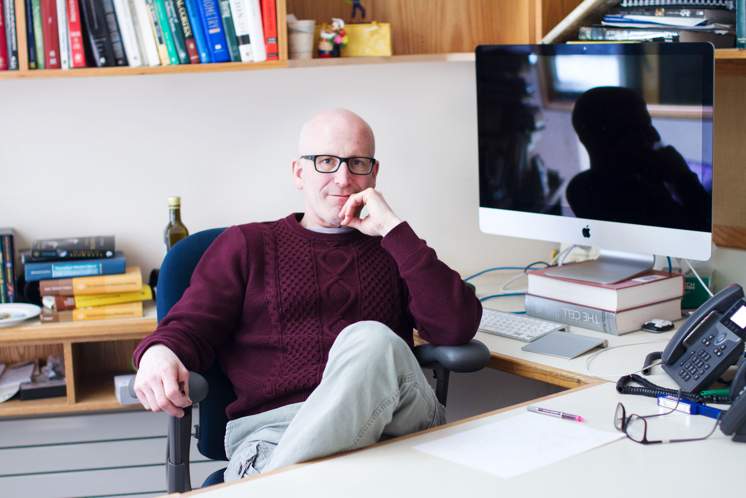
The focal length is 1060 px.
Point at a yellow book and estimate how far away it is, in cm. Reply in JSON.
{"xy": [96, 299], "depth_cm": 257.2}
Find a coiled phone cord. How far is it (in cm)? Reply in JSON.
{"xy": [661, 390], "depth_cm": 187.6}
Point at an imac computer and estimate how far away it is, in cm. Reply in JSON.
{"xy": [599, 150], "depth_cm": 230.0}
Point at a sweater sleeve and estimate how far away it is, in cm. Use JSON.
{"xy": [206, 305], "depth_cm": 209.1}
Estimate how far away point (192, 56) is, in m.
2.511
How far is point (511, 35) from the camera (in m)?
2.889
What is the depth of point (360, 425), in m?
1.704
